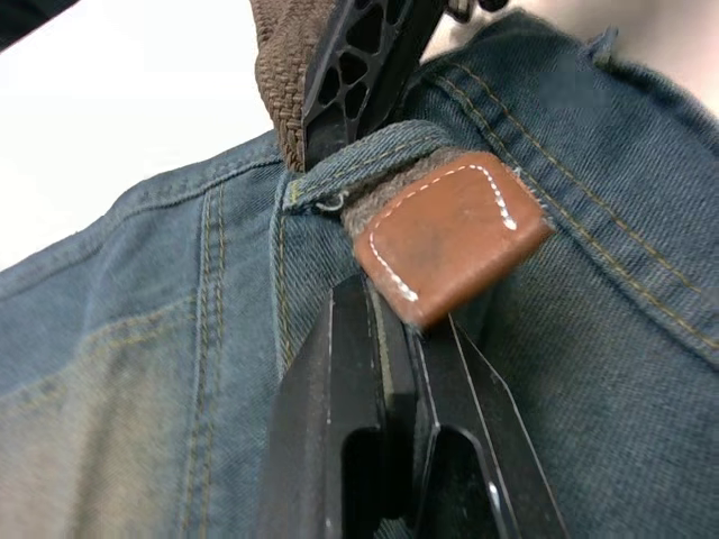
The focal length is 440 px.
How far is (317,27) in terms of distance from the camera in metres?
0.127

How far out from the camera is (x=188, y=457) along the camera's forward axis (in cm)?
10.3

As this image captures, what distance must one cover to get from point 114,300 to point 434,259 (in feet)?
0.352

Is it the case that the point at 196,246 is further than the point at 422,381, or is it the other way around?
the point at 196,246

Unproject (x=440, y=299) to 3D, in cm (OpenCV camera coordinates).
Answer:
(1.3, 0.5, 6.8)

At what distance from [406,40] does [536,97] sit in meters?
0.043

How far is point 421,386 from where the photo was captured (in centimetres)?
6.1

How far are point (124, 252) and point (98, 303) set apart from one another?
0.018 metres

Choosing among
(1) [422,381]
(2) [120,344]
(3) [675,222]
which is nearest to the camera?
(1) [422,381]

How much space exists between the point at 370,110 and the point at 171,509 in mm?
106

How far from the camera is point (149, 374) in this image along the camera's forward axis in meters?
0.118

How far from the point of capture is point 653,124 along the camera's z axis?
11.2 centimetres

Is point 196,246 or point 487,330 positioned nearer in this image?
point 487,330

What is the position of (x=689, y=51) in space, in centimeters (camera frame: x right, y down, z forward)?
(10.0, -6.6, 13.1)

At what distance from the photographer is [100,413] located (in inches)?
4.57

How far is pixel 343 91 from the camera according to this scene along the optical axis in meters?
0.108

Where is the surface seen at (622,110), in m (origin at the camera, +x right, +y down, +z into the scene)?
(0.070, -0.042, 0.115)

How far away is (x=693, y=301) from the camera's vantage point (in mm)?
89

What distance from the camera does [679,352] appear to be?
0.283ft

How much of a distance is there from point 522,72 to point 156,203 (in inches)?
4.76

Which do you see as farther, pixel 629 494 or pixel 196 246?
pixel 196 246

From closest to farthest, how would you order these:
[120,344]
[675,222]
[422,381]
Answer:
[422,381], [675,222], [120,344]

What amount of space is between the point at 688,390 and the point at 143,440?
0.121 m
